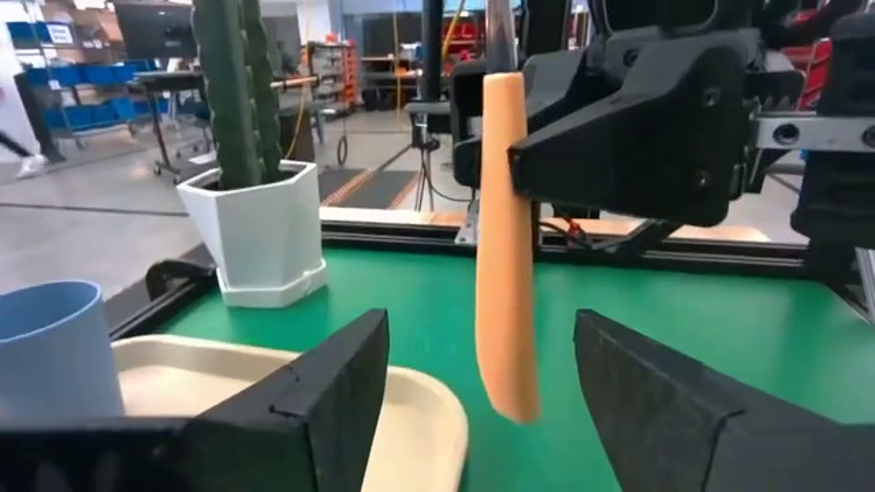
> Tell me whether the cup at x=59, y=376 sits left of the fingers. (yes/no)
Yes.
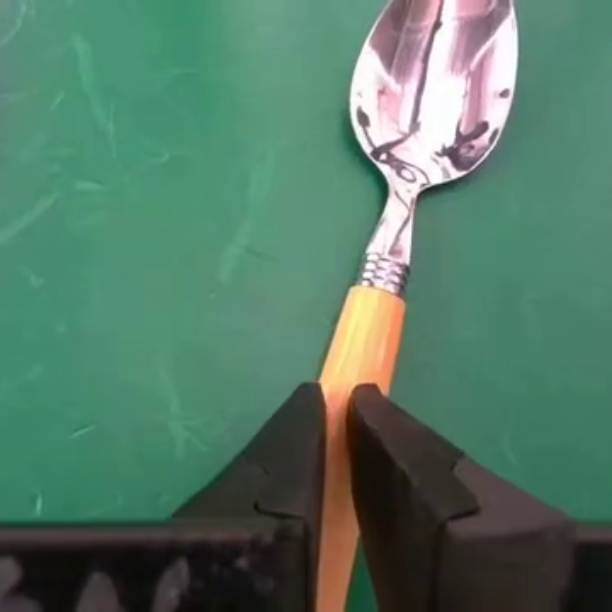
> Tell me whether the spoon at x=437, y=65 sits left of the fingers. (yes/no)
No.
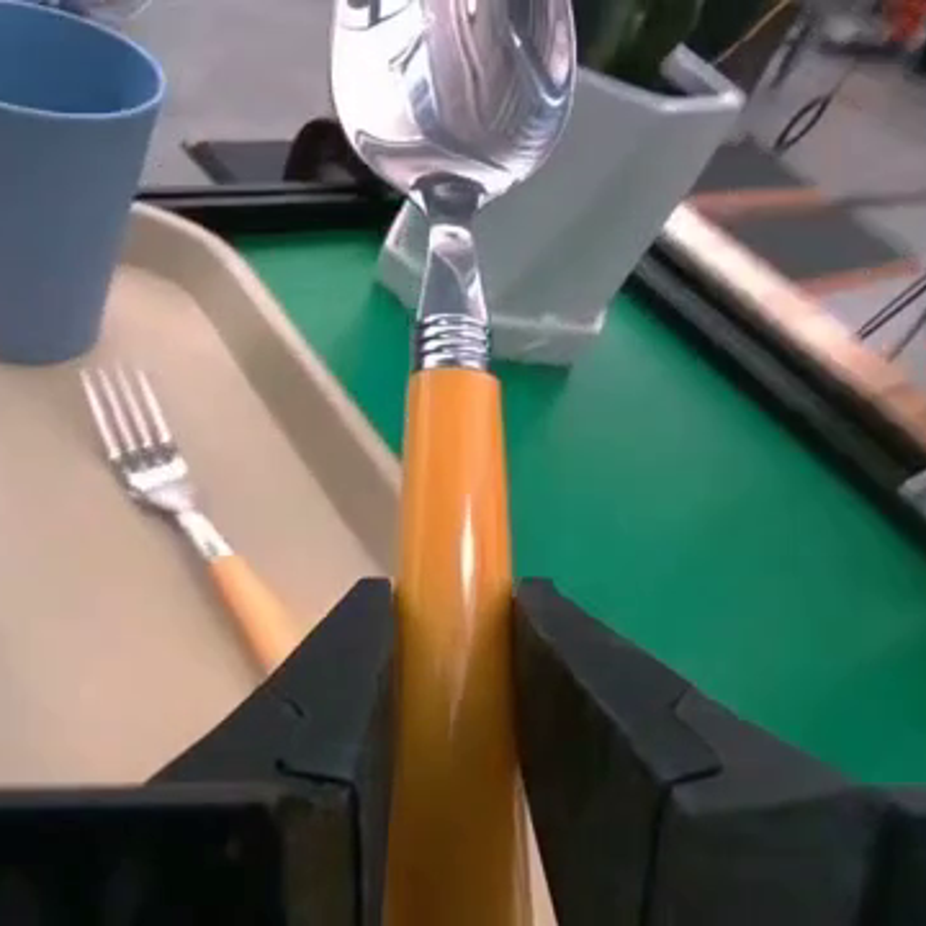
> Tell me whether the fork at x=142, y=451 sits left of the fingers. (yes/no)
Yes.
